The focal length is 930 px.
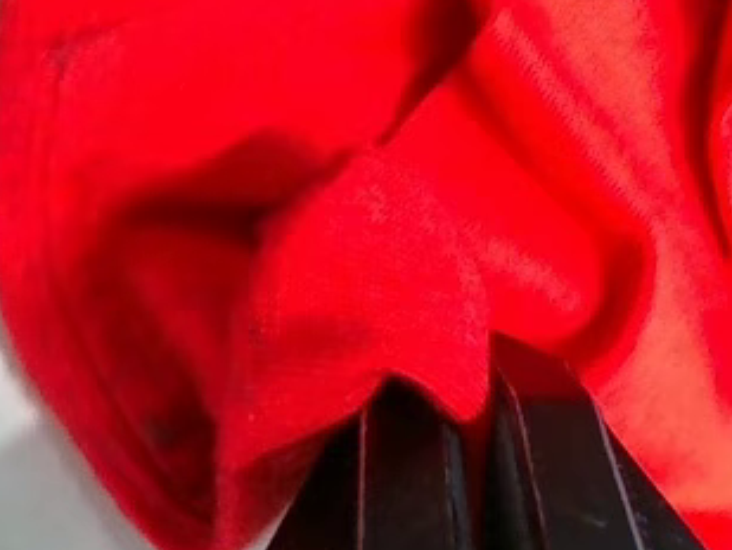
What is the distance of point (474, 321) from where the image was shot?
0.272ft

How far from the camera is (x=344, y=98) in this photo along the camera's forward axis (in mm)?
100

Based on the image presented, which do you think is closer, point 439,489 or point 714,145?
point 439,489

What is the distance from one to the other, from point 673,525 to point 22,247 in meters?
0.06

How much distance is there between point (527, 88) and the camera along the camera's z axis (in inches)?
3.99

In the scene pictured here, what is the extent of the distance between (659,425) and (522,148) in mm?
35

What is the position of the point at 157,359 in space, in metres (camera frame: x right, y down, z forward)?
(-0.020, 0.008, 0.092)

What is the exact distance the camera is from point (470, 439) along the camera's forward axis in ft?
0.25

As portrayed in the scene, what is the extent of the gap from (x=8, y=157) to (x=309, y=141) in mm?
29

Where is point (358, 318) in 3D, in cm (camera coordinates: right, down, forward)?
(-0.1, 0.4, 7.8)

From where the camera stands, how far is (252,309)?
82 millimetres

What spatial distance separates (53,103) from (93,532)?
0.143 feet

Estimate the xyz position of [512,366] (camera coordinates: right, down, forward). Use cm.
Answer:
(1.3, 0.8, 8.0)

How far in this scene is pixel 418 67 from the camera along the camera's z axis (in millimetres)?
104

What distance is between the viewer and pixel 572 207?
104 millimetres

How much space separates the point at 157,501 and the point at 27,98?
4.1cm

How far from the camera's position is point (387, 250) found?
0.08m

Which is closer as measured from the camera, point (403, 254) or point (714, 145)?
point (403, 254)

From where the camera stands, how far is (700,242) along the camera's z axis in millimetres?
113

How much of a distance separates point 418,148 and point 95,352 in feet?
0.13

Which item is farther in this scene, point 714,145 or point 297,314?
point 714,145
